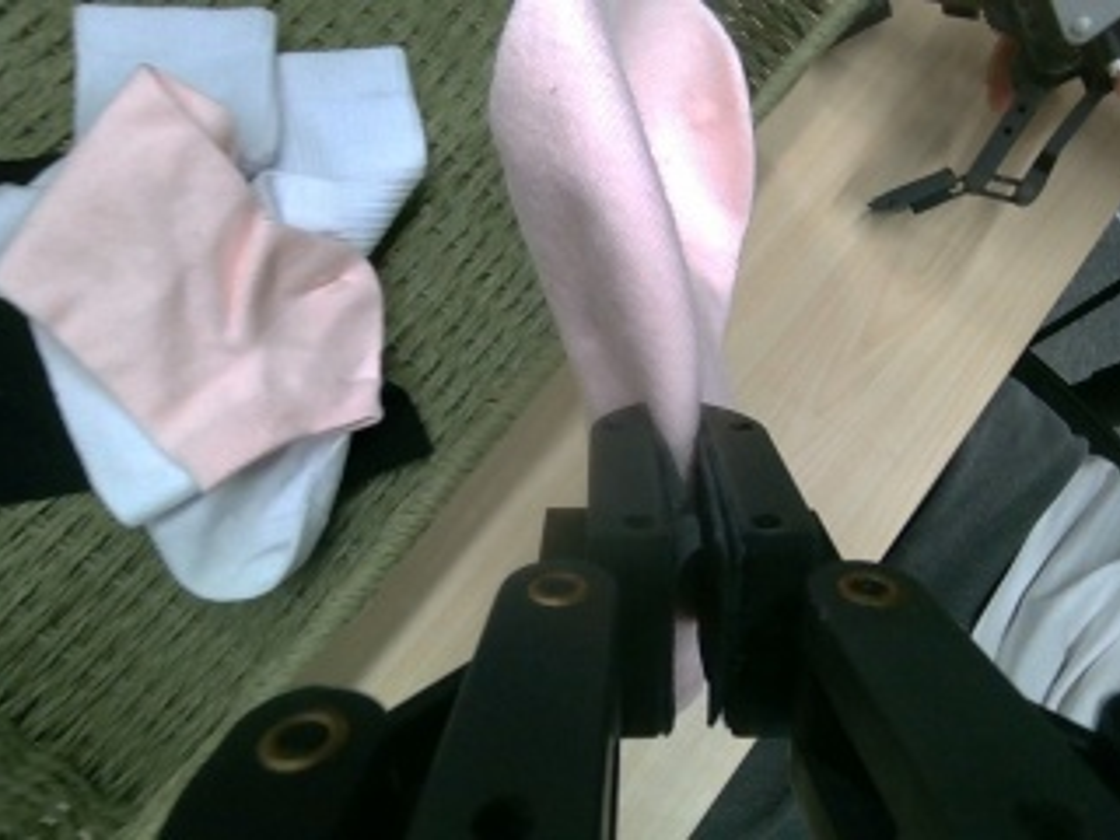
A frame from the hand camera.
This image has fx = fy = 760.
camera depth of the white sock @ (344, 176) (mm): 287
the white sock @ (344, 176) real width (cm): 5
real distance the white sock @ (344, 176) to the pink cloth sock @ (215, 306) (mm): 73
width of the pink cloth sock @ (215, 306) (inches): 3
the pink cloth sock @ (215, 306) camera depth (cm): 25
